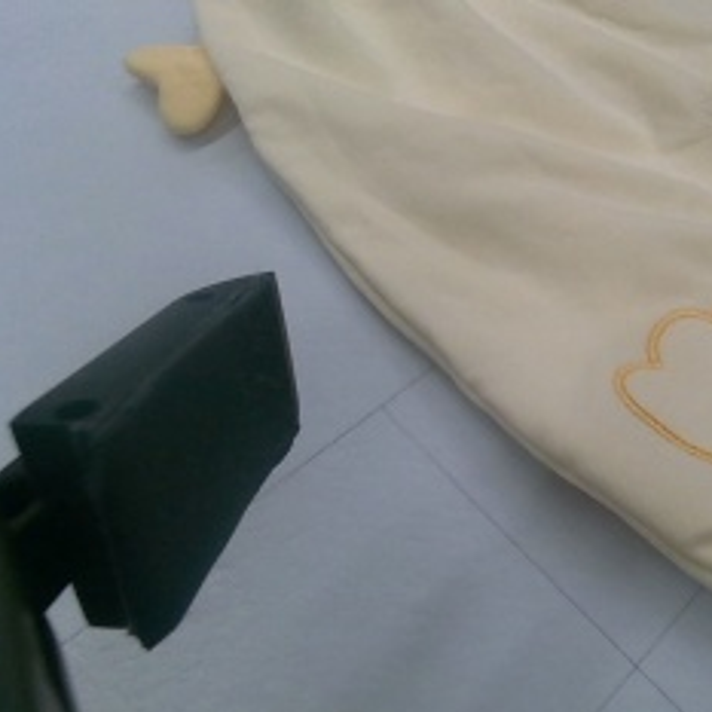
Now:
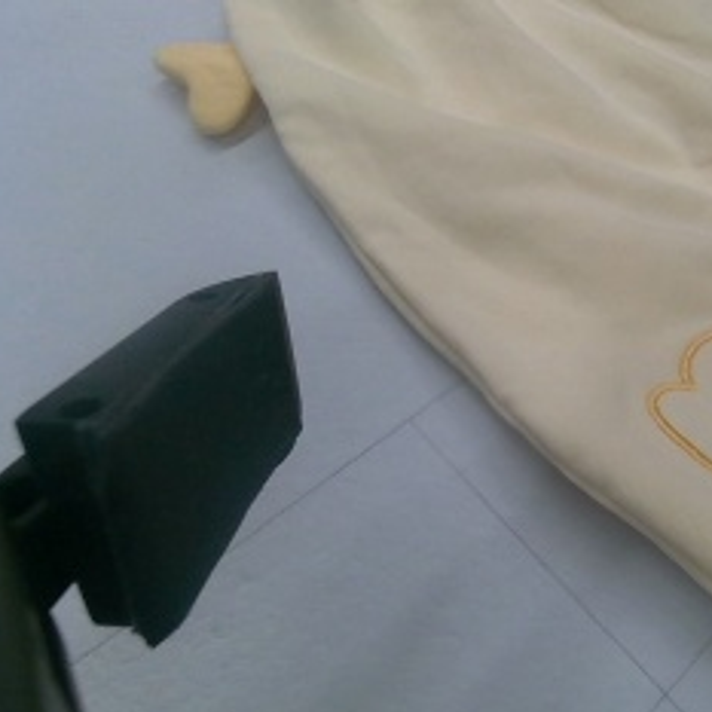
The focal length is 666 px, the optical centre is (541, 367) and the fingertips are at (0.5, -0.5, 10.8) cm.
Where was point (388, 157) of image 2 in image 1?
[356, 151]
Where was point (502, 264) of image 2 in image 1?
[471, 252]
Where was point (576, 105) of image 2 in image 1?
[543, 95]
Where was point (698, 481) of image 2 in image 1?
[663, 455]
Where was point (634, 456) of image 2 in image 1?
[599, 433]
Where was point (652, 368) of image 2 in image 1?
[619, 348]
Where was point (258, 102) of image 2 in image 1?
[227, 101]
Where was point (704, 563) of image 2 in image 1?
[668, 535]
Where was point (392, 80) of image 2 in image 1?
[360, 76]
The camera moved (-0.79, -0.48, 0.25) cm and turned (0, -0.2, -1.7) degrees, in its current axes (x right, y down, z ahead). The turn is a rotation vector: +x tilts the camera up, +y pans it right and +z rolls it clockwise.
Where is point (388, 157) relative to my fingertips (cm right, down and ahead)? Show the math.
Match in image 1: (356, 151)
Lens distortion: small
With the camera's turn undone = (356, 151) rotated by (0, 0.2, 1.7) degrees = (365, 146)
Disparity in x = 365 - 388 = -23 px
Pixels from centre = 365 - 541 = -176 px
Depth = (focal length * move right - pixels from centre * move ahead) / disparity = (666 * (-0.79) - (-176) * 0.25) / (-23) = (-526.14 - (-44)) / (-23) = -482.14 / (-23) = 21.0 cm
Right of the camera = (x - centre x) * depth / focal length = (388 - 541) * 21.0 / 666 = -4.8 cm
Down from the camera = (y - centre y) * depth / focal length = (157 - 367) * 21.0 / 666 = -6.6 cm
Offset = (right, down, depth) - fingertips = (-4.8, -6.6, 21.0) - (0.5, -0.5, 10.8) = (-5.3, -6.1, 10.2) cm
Between the fingers? no
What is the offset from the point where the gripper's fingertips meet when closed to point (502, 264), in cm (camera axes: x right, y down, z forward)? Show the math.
Match in image 1: (471, 252)
Lens distortion: small
With the camera's turn undone = (471, 252) rotated by (0, 0.2, 1.7) degrees = (477, 250)
Disparity in x = 477 - 502 = -25 px
Pixels from centre = 477 - 541 = -64 px
Depth = (focal length * move right - pixels from centre * move ahead) / disparity = (666 * (-0.79) - (-64) * 0.25) / (-25) = (-526.14 - (-16)) / (-25) = -510.14 / (-25) = 20.4 cm
Right of the camera = (x - centre x) * depth / focal length = (502 - 541) * 20.4 / 666 = -1.2 cm
Down from the camera = (y - centre y) * depth / focal length = (264 - 367) * 20.4 / 666 = -3.2 cm
Offset = (right, down, depth) - fingertips = (-1.2, -3.2, 20.4) - (0.5, -0.5, 10.8) = (-1.7, -2.7, 9.6) cm
Between the fingers? no
